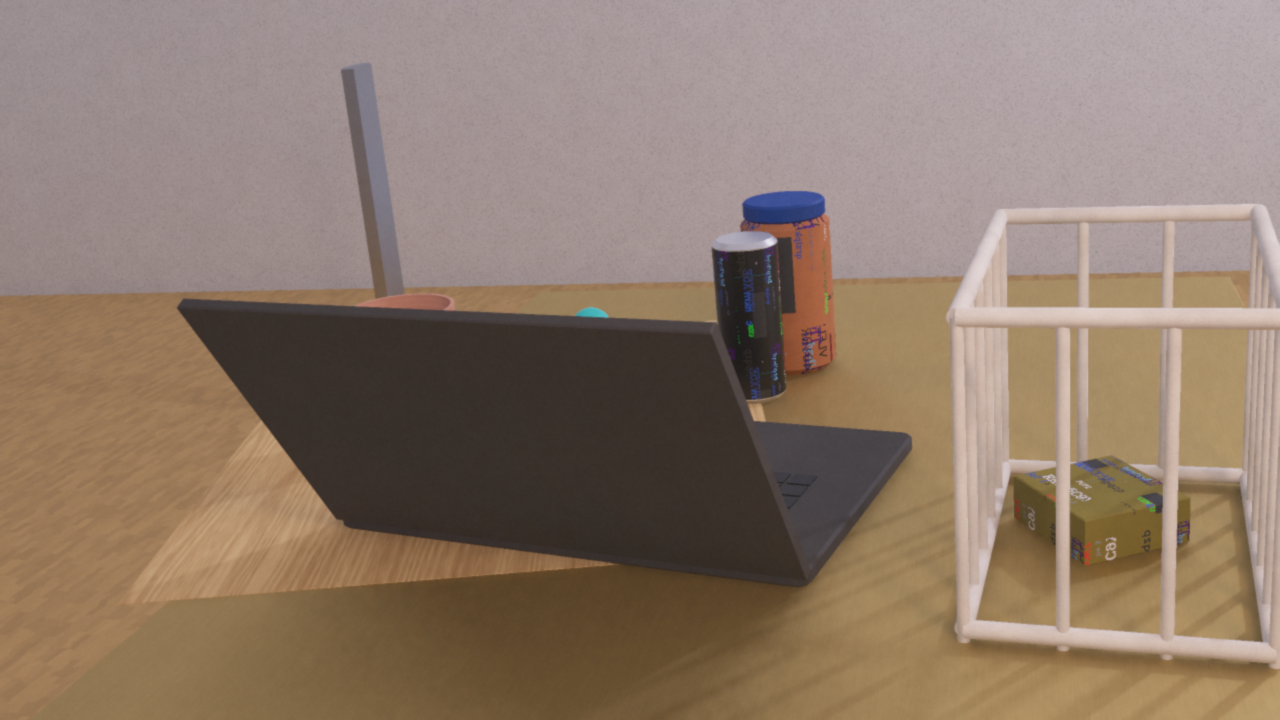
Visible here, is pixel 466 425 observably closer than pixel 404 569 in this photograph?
Yes

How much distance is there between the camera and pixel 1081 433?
0.93 m

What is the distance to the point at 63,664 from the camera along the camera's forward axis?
7.608 feet

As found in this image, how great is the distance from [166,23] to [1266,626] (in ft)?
14.71

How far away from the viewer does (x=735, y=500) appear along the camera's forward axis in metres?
0.78

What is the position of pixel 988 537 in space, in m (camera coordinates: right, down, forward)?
(0.210, 0.107, 0.843)

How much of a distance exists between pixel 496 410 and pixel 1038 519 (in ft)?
1.12

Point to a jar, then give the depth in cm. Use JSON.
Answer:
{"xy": [800, 273], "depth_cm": 117.3}

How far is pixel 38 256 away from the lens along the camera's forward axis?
16.457ft

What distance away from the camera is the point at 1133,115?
3889 millimetres

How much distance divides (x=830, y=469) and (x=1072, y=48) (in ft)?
10.63

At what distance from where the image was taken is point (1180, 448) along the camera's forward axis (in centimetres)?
97.5

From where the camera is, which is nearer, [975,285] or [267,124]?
[975,285]

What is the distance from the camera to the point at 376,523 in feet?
3.13

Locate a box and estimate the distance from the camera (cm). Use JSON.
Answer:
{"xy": [1100, 509], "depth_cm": 82.3}

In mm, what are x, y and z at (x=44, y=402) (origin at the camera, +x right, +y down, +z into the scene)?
(-1605, 115, 3770)

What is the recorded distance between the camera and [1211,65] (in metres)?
3.80

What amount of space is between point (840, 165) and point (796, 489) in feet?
10.89

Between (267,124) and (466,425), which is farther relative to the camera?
(267,124)
